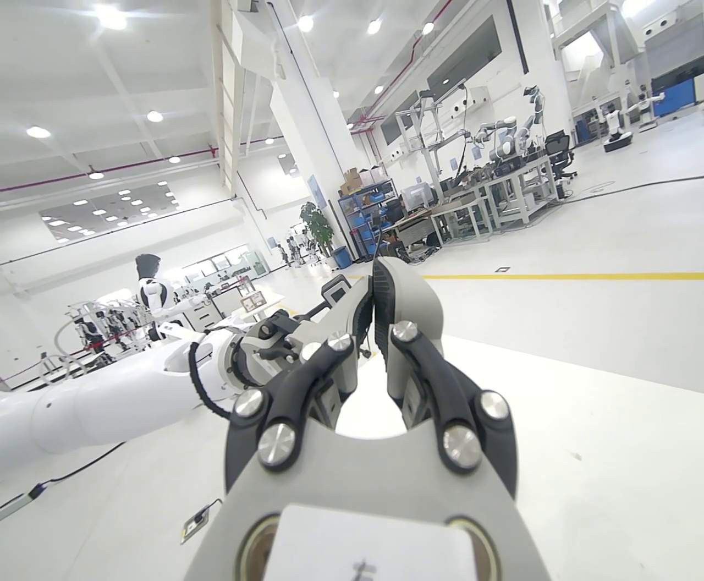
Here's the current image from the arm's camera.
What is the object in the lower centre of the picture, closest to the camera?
A robotic gripper
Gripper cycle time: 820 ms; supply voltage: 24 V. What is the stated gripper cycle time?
The stated gripper cycle time is 820 ms.
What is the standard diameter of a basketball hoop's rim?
18 inches (about 46 cm)
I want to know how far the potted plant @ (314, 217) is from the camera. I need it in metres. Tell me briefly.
5.17 m, roughly.
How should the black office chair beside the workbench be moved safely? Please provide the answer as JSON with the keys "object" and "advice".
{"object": "black office chair", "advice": "Roll it slowly by its backrest and keep its base clear of the cable on the floor."}
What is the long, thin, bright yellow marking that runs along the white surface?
It is a line marked on the floor.
